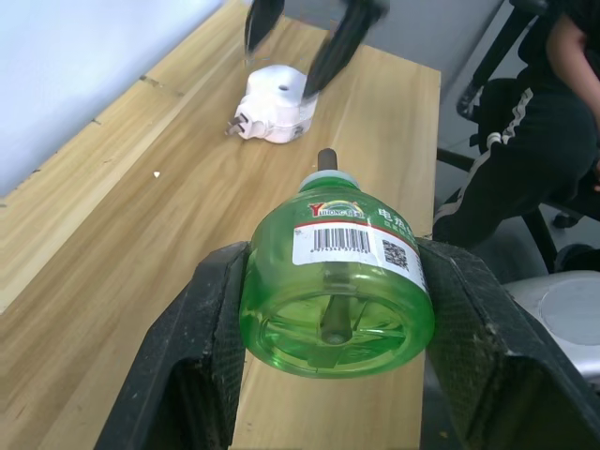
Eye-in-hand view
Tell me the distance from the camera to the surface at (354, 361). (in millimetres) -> Roughly 87 millimetres
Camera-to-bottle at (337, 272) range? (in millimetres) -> Roughly 70 millimetres
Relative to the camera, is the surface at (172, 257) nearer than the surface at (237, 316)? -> No
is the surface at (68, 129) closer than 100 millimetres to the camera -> No
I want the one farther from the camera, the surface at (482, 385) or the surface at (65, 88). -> The surface at (65, 88)
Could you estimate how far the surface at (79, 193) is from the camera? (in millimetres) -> Roughly 250 millimetres
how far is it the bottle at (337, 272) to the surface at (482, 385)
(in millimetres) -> Roughly 31 millimetres
